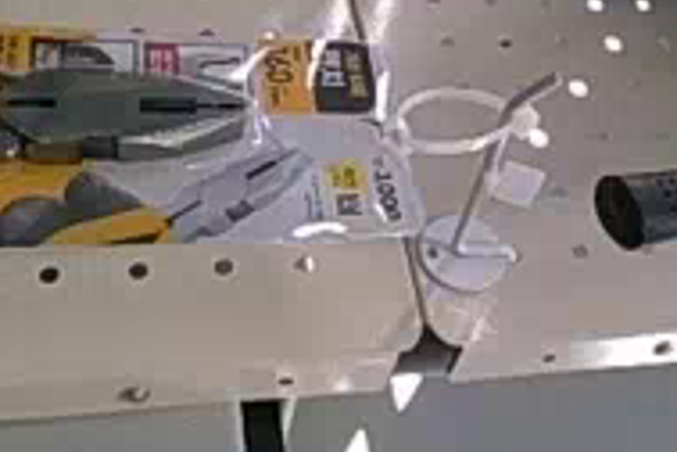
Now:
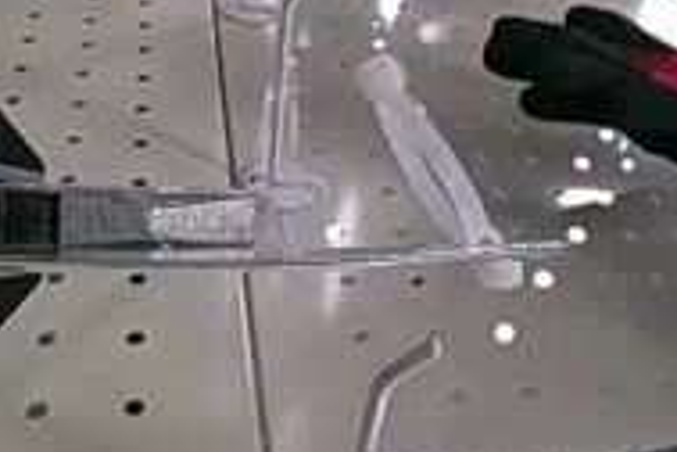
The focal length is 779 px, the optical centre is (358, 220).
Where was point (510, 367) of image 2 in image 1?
[583, 117]
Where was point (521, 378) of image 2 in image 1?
[592, 125]
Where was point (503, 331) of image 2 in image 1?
[577, 88]
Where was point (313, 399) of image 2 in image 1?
[425, 137]
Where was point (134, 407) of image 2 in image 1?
hidden
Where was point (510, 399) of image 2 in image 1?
[582, 142]
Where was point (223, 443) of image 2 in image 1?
hidden
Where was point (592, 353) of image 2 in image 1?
[652, 107]
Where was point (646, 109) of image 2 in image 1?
out of view
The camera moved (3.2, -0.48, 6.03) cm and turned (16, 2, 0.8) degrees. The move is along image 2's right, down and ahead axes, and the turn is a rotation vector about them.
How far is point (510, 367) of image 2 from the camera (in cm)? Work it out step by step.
Match in image 1: (583, 117)
Lens distortion: small
Corrected for the turn = (583, 117) rotated by (-16, -2, -0.8) degrees = (554, 333)
Disparity in x = 554 - 510 = 44 px
Pixels from centre = 554 - 358 = 196 px
Depth = (focal length * move right - pixels from centre * move ahead) / disparity = (779 * 3.2 - 196 * 6.03) / 44 = (2492.8 - 1181.88) / 44 = 1310.92 / 44 = 29.8 cm
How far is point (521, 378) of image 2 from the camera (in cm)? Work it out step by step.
Match in image 1: (592, 125)
Lens distortion: small
Corrected for the turn = (592, 125) rotated by (-16, -2, -0.8) degrees = (564, 341)
Disparity in x = 564 - 521 = 43 px
Pixels from centre = 564 - 358 = 206 px
Depth = (focal length * move right - pixels from centre * move ahead) / disparity = (779 * 3.2 - 206 * 6.03) / 43 = (2492.8 - 1242.18) / 43 = 1250.62 / 43 = 29.1 cm
